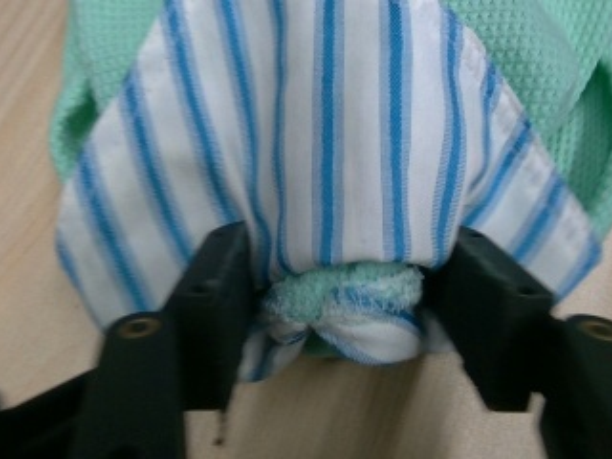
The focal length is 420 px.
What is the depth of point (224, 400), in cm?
6.9
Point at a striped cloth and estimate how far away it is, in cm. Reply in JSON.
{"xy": [316, 119], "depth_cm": 7.7}
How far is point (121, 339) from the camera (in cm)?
6.1
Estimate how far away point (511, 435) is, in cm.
10.4
